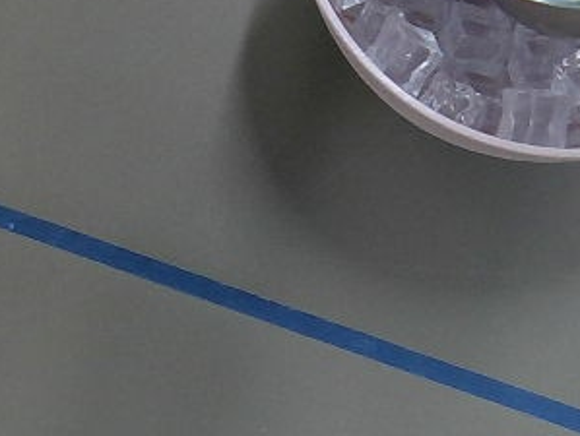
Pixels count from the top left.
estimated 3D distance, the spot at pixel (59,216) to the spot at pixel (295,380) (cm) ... 13.0
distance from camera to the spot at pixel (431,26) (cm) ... 37.5
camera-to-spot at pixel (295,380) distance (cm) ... 39.8
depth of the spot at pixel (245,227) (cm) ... 40.9
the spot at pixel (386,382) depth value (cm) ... 39.8
